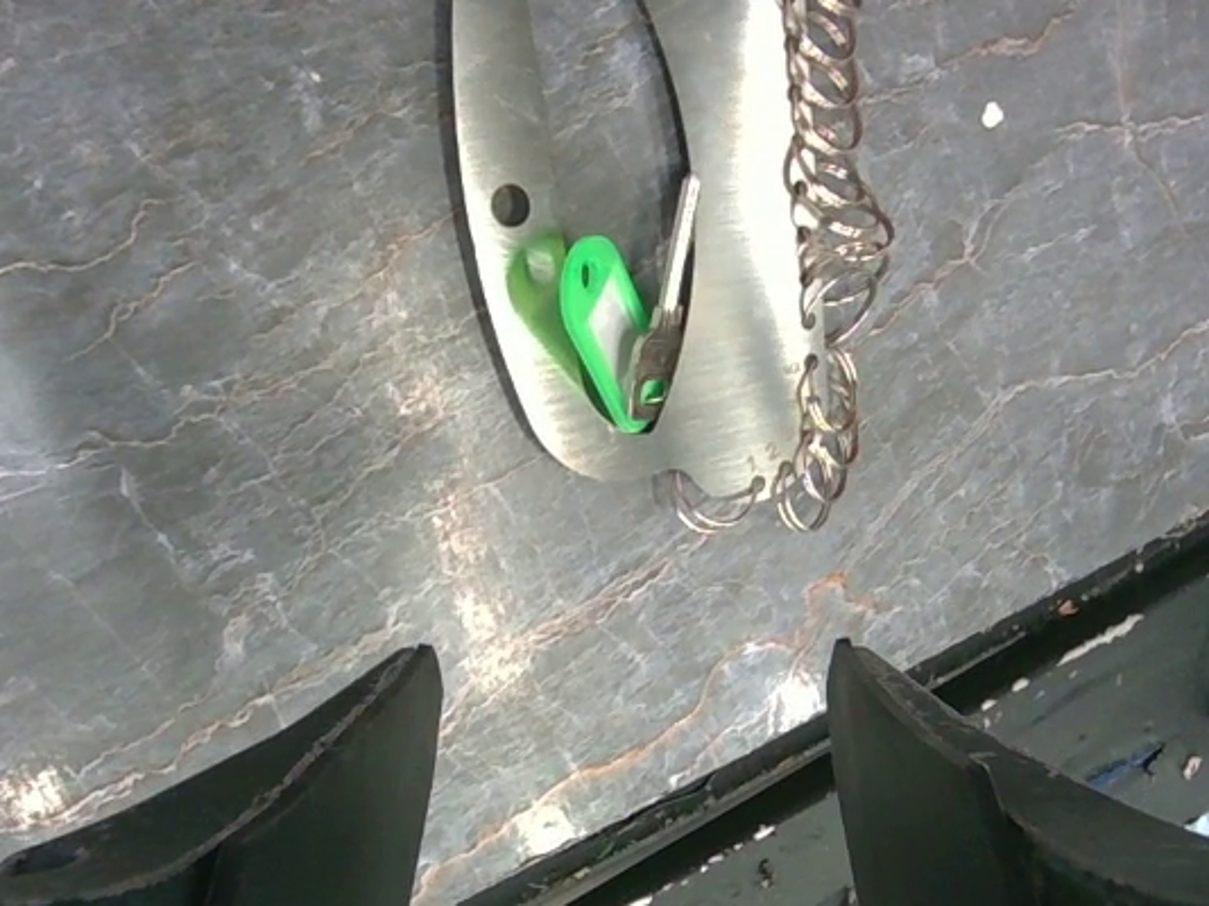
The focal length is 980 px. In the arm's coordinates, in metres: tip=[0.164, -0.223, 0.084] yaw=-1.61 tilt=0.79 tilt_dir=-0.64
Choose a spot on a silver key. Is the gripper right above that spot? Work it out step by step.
Silver key: pixel (659, 345)
Where the gripper would land: (462, 554)
Gap right in the image ≈ 0.045 m
Gap up in the image ≈ 0.044 m
Image right, in the arm's axes = (cos(yaw), sin(yaw)) = (cos(-1.61), sin(-1.61)) = (-0.039, -0.999)
Image up, in the arm's axes = (-sin(yaw), cos(yaw)) = (0.999, -0.039)
Move = gap right × image right + gap up × image up = 0.045 × (-0.039, -0.999) + 0.044 × (0.999, -0.039) = (0.042, -0.047) m
Target = tip + move = (0.164, -0.223) + (0.042, -0.047) = (0.206, -0.270) m
Length of the move = √(0.042² + (-0.047)²) = 0.063 m
Lined up (within 0.02 m)? 0.063 ≥ 0.02, so no
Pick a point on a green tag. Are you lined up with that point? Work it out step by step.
Green tag: pixel (605, 318)
Where the gripper would land: (462, 554)
Gap right in the image ≈ 0.027 m
Gap up in the image ≈ 0.050 m
Image right, in the arm's axes = (cos(yaw), sin(yaw)) = (cos(-1.61), sin(-1.61)) = (-0.039, -0.999)
Image up, in the arm's axes = (-sin(yaw), cos(yaw)) = (0.999, -0.039)
Move = gap right × image right + gap up × image up = 0.027 × (-0.039, -0.999) + 0.050 × (0.999, -0.039) = (0.049, -0.029) m
Target = tip + move = (0.164, -0.223) + (0.049, -0.029) = (0.213, -0.252) m
Length of the move = √(0.049² + (-0.029)²) = 0.057 m
Lined up (within 0.02 m)? 0.057 ≥ 0.02, so no
